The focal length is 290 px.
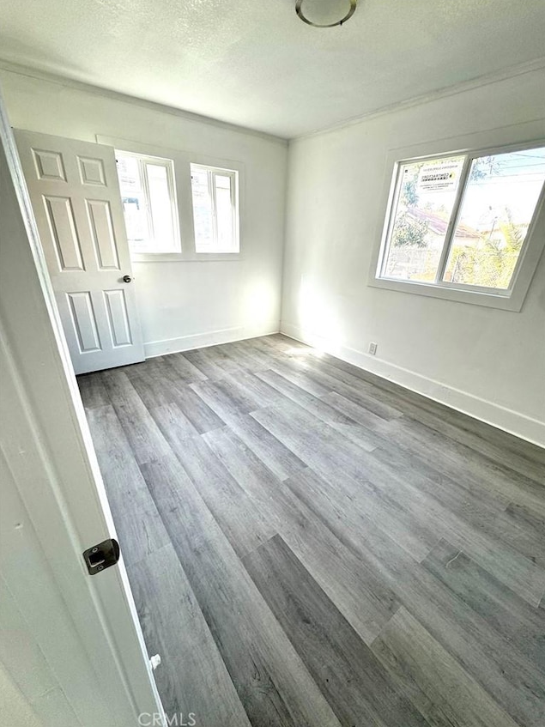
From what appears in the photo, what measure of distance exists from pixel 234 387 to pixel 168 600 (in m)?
1.84

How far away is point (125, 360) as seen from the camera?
3.26m

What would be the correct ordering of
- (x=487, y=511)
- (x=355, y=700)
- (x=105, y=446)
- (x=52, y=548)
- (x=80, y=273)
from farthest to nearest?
1. (x=80, y=273)
2. (x=105, y=446)
3. (x=487, y=511)
4. (x=355, y=700)
5. (x=52, y=548)

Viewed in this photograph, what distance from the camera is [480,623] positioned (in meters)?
1.20

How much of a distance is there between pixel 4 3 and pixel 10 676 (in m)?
2.81

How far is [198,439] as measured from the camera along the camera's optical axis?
7.13 feet

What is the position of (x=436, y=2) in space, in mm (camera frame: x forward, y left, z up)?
(1476, -826, 1823)

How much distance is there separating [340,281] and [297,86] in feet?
5.83

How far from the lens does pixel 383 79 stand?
218 centimetres

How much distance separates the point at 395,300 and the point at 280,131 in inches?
92.6

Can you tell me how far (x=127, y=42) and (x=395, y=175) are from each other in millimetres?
2262

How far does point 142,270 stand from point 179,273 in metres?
0.40

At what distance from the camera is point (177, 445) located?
2106 mm

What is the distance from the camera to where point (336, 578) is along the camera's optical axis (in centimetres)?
133

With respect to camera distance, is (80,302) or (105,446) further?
(80,302)

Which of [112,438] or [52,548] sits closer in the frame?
[52,548]

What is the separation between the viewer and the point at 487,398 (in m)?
2.47

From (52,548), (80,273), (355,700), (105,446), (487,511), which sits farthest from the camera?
(80,273)

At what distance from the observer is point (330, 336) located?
147 inches

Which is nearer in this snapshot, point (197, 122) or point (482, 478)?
point (482, 478)

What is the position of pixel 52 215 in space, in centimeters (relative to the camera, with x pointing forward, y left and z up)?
(255, 191, 128)

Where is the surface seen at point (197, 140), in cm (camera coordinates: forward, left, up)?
(307, 78, 233)

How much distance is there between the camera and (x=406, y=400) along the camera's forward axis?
279cm
